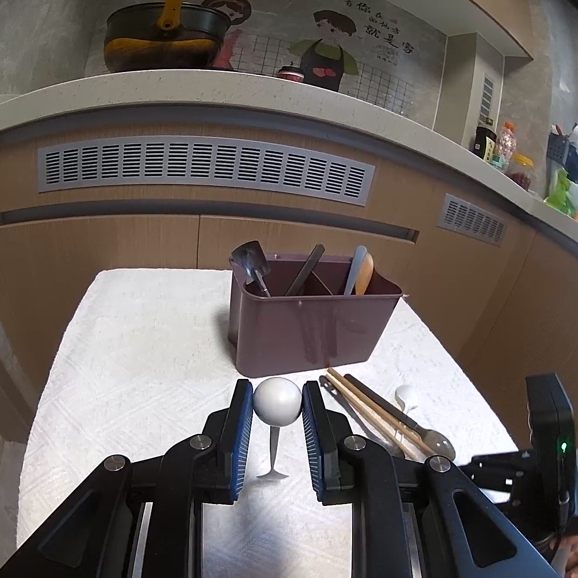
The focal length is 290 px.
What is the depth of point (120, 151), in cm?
34.1
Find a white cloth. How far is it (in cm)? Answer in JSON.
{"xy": [142, 368], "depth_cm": 28.2}
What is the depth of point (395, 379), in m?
0.337
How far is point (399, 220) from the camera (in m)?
0.510
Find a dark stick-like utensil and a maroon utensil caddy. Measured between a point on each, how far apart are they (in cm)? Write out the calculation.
Dark stick-like utensil: pixel (432, 439), depth ~ 25.4 cm
Maroon utensil caddy: pixel (321, 328), depth ~ 28.8 cm
Offset in the image plane ~ 17.4 cm
Depth offset = 28.8 - 25.4 = 3.4 cm
Straight-line distance = sqrt(offset in the image plane**2 + depth offset**2) = sqrt(17.4**2 + 3.4**2) = 17.7 cm
